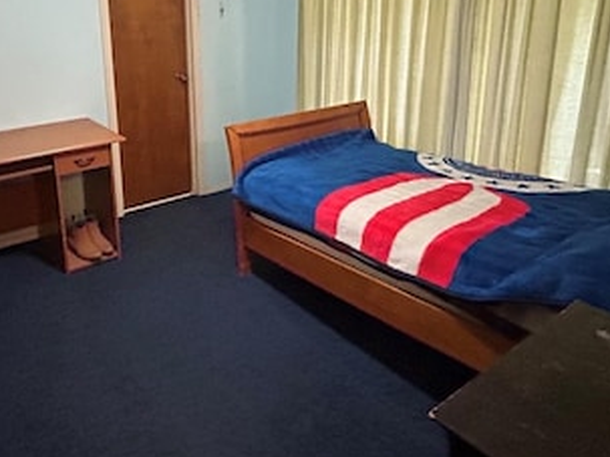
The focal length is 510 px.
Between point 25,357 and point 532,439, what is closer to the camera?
point 532,439

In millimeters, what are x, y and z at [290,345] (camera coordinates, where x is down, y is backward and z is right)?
(477, -2392, -92)

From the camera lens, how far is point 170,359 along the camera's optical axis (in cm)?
224

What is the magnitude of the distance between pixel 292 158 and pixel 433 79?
991mm

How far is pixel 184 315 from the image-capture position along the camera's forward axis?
2.53 m

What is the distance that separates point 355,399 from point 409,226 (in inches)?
26.6

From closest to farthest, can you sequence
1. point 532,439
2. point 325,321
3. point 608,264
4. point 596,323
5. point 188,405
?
point 532,439 → point 596,323 → point 608,264 → point 188,405 → point 325,321

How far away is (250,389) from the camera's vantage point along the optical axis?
7.02 ft

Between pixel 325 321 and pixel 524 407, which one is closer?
pixel 524 407

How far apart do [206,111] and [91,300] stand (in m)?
1.72

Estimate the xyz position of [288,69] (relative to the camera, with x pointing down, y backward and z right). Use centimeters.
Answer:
(-127, -397, -14)

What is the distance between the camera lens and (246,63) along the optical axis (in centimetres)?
380

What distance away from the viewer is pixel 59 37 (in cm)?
275

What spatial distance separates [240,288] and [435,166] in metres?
1.17

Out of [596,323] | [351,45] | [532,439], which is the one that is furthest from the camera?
[351,45]

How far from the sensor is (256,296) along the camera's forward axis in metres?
2.71

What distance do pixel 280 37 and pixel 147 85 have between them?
46.5 inches

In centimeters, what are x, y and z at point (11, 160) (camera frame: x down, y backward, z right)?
(-33, -234, -148)

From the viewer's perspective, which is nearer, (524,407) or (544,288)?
(524,407)

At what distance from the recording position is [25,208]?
2956 mm

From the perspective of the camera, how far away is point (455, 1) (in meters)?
2.79

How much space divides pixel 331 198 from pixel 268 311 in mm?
671

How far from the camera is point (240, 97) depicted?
3.87m
